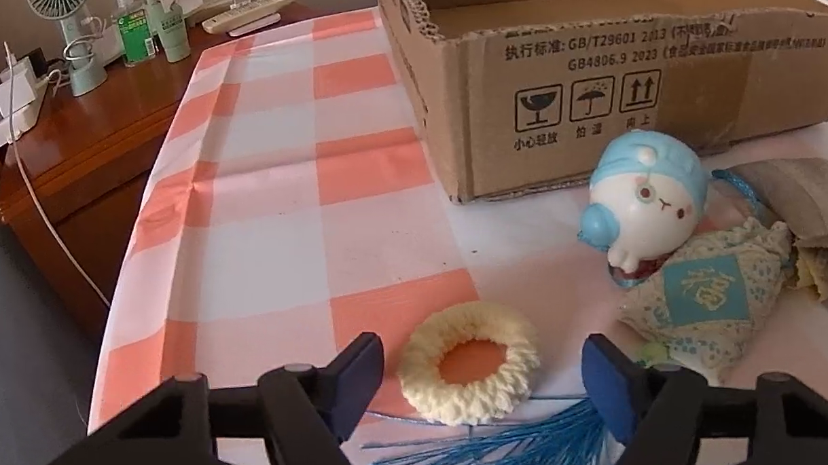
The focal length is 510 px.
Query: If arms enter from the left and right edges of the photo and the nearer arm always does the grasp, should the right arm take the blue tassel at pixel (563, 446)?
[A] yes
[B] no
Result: A
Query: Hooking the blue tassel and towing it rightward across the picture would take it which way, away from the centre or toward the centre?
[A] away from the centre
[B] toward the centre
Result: A
